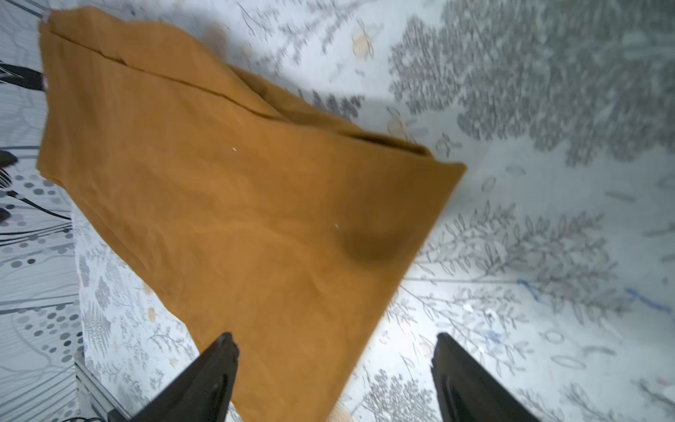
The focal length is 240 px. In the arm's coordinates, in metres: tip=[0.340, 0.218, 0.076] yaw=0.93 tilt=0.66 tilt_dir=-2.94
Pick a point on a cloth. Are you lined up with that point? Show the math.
Cloth: pixel (272, 254)
Going straight down, the gripper lands at: (381, 297)
Offset right in the image ≈ -0.080 m
Offset up in the image ≈ 0.018 m
Image right, in the arm's axes = (cos(yaw), sin(yaw)) = (cos(0.93), sin(0.93)) = (0.598, 0.802)
Image up, in the arm's axes = (-sin(yaw), cos(yaw)) = (-0.802, 0.598)
Move = offset right × image right + offset up × image up = -0.080 × (0.598, 0.802) + 0.018 × (-0.802, 0.598) = (-0.062, -0.053) m
New position = tip + move = (0.340, 0.218) + (-0.062, -0.053) = (0.278, 0.165) m
Length of the move = √((-0.062)² + (-0.053)²) = 0.082 m
Lined up (within 0.02 m)? 0.082 ≥ 0.02, so no
